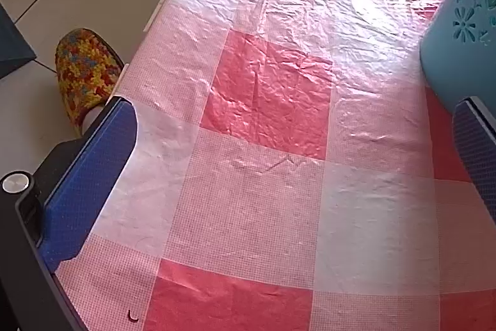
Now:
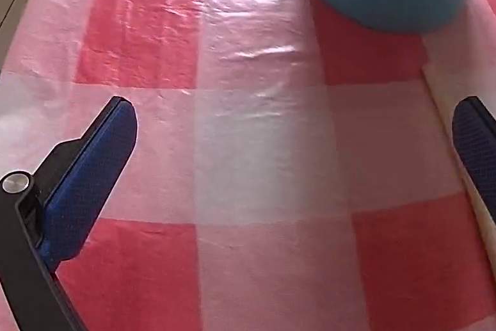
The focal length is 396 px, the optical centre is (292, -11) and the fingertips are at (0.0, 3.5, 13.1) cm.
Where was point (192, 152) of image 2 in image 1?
[316, 222]
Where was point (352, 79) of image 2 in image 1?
[456, 176]
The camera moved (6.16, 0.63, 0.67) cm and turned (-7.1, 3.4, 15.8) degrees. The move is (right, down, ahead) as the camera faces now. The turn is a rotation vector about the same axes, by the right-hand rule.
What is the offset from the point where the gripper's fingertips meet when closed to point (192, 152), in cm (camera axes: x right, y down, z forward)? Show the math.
In image 1: (316, 222)
Lens distortion: too large to triangulate
Depth by eye ≈ 13.9 cm
Right of the camera ≈ -3.8 cm
Down from the camera ≈ 6.3 cm
From the fingertips = (right, down, depth) − fingertips = (-3.8, 6.3, 13.9) − (0.0, 3.5, 13.1) = (-3.8, 2.8, 0.8) cm
Between the fingers? no
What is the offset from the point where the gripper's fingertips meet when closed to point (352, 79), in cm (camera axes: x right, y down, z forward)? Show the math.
In image 1: (456, 176)
Lens distortion: too large to triangulate
Depth by eye ≈ 17.3 cm
Right of the camera = (x − centre x) × depth / focal length = (352 − 292) × 17.3 / 396 = 2.6 cm
Down from the camera = (y − centre y) × depth / focal length = (79 − (-11)) × 17.3 / 396 = 3.9 cm
From the fingertips = (right, down, depth) − fingertips = (2.6, 3.9, 17.3) − (0.0, 3.5, 13.1) = (2.6, 0.4, 4.2) cm
Between the fingers? no
